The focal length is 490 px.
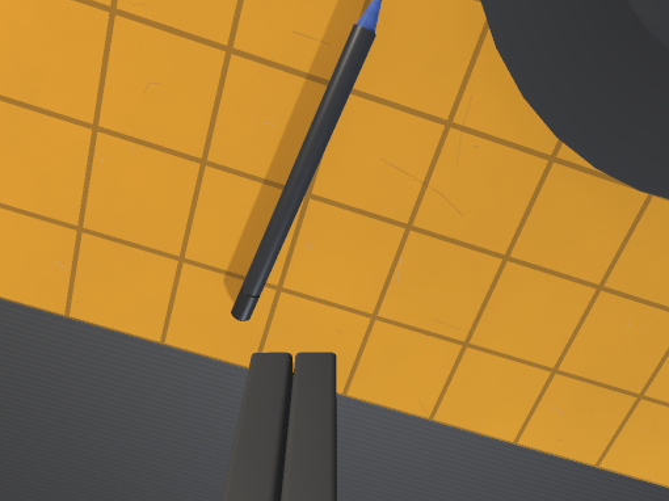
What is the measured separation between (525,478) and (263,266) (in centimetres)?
151.2

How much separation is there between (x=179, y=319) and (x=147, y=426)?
135.1 centimetres

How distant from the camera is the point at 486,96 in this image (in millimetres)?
181

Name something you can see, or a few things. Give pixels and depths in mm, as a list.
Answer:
- pen (308, 159): 181 mm

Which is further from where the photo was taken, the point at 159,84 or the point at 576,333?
the point at 576,333

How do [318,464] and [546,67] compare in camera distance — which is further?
[546,67]

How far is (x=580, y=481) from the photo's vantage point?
1.424m

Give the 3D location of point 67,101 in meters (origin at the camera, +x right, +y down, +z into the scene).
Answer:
(-0.101, -0.056, 0.184)

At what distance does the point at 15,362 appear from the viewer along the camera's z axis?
1329mm

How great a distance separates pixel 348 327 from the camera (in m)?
0.213

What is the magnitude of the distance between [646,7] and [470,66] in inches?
2.36

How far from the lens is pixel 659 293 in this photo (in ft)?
0.672

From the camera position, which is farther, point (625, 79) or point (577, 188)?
point (577, 188)

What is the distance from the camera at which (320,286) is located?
20.7cm

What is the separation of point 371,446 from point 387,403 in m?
1.273

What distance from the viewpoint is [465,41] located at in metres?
0.175

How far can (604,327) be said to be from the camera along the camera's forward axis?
211 mm

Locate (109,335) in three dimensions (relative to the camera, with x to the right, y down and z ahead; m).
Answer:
(-0.598, 0.225, 1.295)
